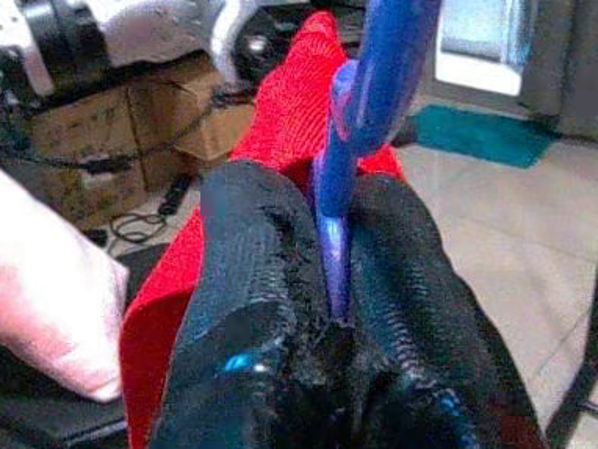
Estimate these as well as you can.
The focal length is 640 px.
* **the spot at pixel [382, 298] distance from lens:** 68 millimeters
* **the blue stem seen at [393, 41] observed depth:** 58 millimeters
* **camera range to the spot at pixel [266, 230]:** 72 millimeters
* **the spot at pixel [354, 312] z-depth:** 70 millimeters
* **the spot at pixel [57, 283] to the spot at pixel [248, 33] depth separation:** 496 millimeters
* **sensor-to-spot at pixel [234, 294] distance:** 64 millimeters
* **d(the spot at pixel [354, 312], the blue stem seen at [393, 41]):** 30 millimeters
